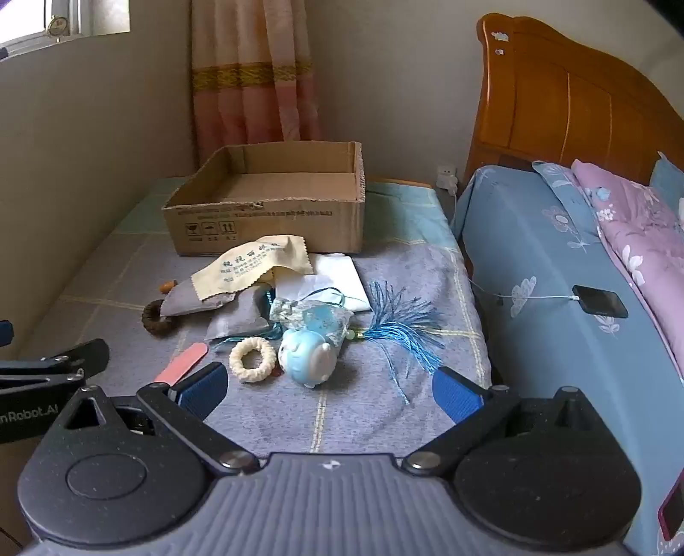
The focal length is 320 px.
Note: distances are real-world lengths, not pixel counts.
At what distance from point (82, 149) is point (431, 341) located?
0.59 meters

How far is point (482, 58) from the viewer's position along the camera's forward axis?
2.847 feet

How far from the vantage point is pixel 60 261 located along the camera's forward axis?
1.177ft

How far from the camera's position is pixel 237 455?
5.7 centimetres

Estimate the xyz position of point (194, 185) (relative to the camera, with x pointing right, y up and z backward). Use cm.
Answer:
(-21.1, 16.4, -43.3)

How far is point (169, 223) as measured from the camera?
0.37m

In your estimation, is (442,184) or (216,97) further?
(442,184)

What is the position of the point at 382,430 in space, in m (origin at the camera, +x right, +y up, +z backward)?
(0.041, -0.112, -0.242)

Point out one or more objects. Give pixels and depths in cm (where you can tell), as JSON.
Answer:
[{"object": "cream ring", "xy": [253, 359]}, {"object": "blue tassel", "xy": [398, 324], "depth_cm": 32.0}, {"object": "pink strip", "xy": [182, 361], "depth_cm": 28.7}, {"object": "brown ring", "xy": [157, 323]}, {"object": "open cardboard box", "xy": [269, 201], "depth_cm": 35.0}, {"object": "blue plush toy", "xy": [307, 353], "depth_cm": 24.9}]

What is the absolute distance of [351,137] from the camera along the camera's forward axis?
1.16 m

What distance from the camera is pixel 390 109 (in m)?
1.08

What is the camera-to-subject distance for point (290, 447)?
0.764 ft

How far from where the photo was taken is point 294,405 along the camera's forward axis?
0.859 feet

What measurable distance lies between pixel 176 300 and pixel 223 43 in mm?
730

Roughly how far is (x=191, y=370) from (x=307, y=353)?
126 mm

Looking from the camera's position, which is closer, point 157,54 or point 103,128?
point 103,128

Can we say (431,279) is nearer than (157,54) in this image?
Yes

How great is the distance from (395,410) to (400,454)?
0.04 metres
